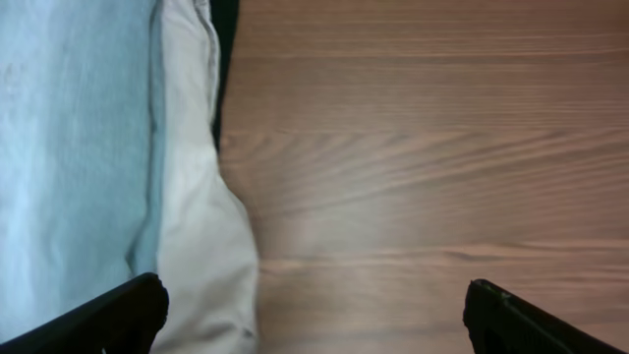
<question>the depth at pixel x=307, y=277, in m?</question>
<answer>0.303 meters</answer>
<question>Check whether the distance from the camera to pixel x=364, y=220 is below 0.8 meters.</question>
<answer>yep</answer>
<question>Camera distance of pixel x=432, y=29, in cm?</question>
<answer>36.9 centimeters</answer>
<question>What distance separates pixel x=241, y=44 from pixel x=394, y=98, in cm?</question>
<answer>17.6 centimeters</answer>
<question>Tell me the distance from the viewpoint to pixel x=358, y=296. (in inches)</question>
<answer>12.0 inches</answer>
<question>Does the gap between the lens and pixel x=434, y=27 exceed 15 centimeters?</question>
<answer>yep</answer>
